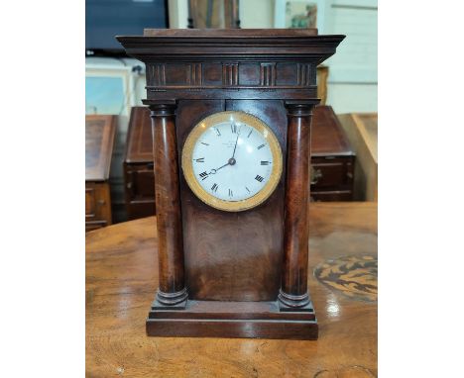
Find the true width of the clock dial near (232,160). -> Around 14 cm.
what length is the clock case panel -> Around 29 cm.
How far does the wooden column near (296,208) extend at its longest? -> Around 28 cm.
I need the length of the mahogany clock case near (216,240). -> Around 42 cm.
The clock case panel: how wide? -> Around 14 cm.
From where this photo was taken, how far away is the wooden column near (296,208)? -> Around 82 cm.
